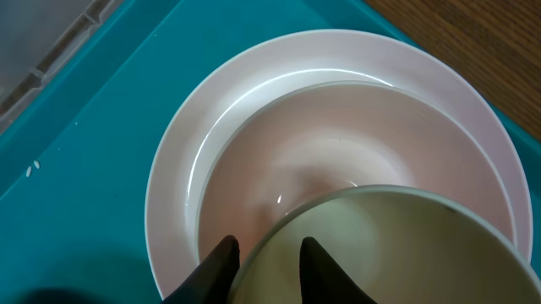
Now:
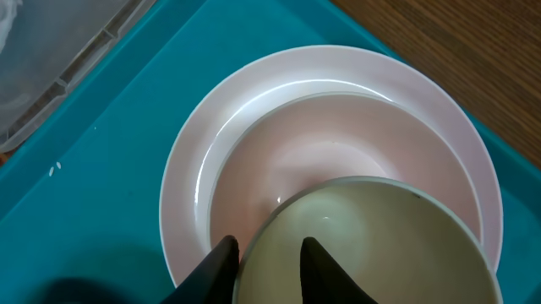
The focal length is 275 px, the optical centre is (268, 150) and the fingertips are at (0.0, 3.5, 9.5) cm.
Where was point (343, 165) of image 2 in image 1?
[350, 165]
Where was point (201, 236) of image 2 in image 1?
[190, 241]
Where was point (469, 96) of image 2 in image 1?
[491, 88]
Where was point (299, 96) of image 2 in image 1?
[301, 87]
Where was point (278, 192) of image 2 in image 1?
[278, 194]
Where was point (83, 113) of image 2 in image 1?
[62, 107]
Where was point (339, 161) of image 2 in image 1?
[345, 161]
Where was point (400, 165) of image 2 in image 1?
[414, 166]
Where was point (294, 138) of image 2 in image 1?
[296, 134]
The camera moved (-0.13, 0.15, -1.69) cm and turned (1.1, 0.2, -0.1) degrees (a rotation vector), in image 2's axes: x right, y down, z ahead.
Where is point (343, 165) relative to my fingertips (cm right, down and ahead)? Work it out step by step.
Same point in image 1: (350, 165)
Lens distortion: small
Without the rotation = (350, 165) rotated by (-1.1, -0.2, 0.1) degrees = (349, 170)
Disparity in x = 349 - 343 = 6 px, too small to triangulate
Depth by eye: about 16.3 cm
Right of the camera = (x - centre x) * depth / focal length = (343 - 268) * 16.3 / 275 = 4.4 cm
Down from the camera = (y - centre y) * depth / focal length = (165 - 150) * 16.3 / 275 = 0.9 cm
Offset = (right, down, depth) - fingertips = (4.4, 0.9, 16.3) - (0.0, 3.5, 9.5) = (4.4, -2.6, 6.8) cm
Between the fingers? no
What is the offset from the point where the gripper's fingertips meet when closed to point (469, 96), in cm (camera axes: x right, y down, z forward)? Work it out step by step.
Same point in image 1: (491, 88)
Lens distortion: small
Without the rotation = (491, 88) rotated by (-1.1, -0.2, 0.1) degrees = (489, 94)
Disparity in x = 489 - 469 = 20 px
Pixels from centre = 489 - 268 = 221 px
Depth = (focal length * move right - pixels from centre * move ahead) / disparity = (275 * (-0.13) - 221 * (-1.69)) / 20 = (-35.75 - (-373.49)) / 20 = 337.74 / 20 = 16.9 cm
Right of the camera: about 12.5 cm
Down from the camera: about -3.4 cm
Offset = (right, down, depth) - fingertips = (12.5, -3.4, 16.9) - (0.0, 3.5, 9.5) = (12.5, -6.9, 7.4) cm
Between the fingers? no
